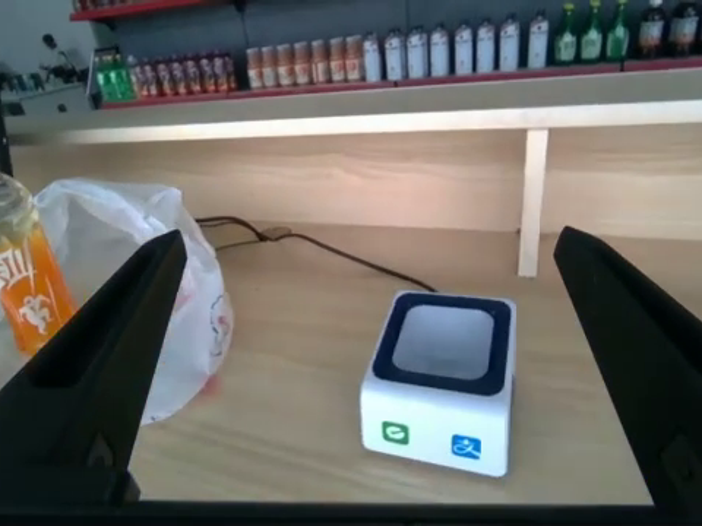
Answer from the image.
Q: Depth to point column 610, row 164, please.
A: 500 millimeters.
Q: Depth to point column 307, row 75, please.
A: 2024 millimeters.
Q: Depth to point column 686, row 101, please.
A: 390 millimeters.
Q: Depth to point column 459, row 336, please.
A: 335 millimeters.
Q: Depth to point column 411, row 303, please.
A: 372 millimeters.
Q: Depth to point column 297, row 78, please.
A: 2040 millimeters.
